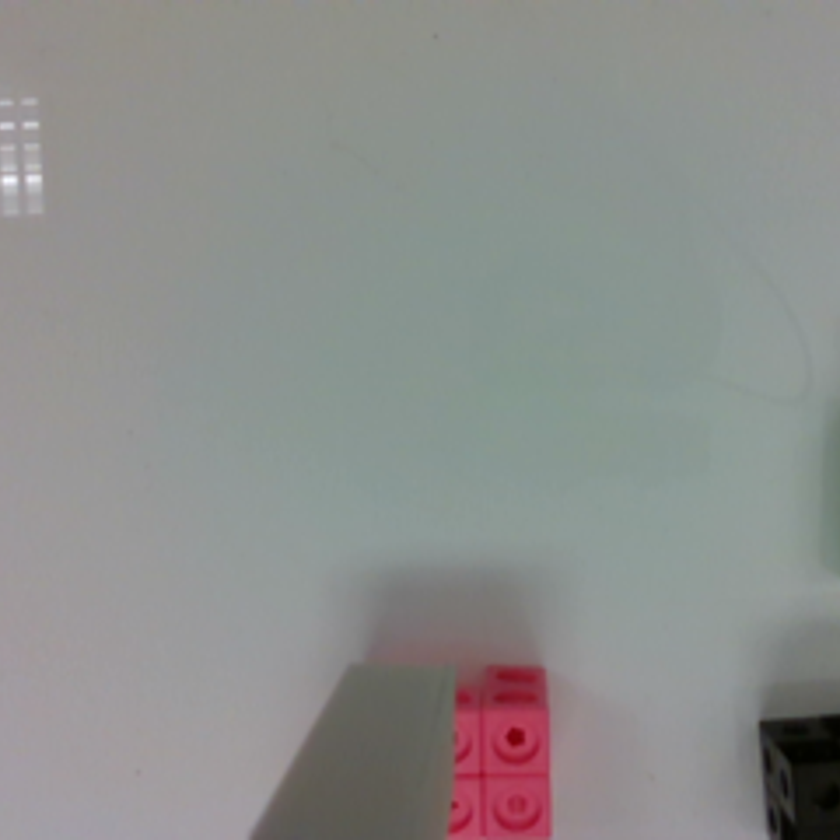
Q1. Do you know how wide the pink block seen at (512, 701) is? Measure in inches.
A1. 0.7in

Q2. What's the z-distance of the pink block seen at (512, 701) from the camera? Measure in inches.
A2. 12.4in

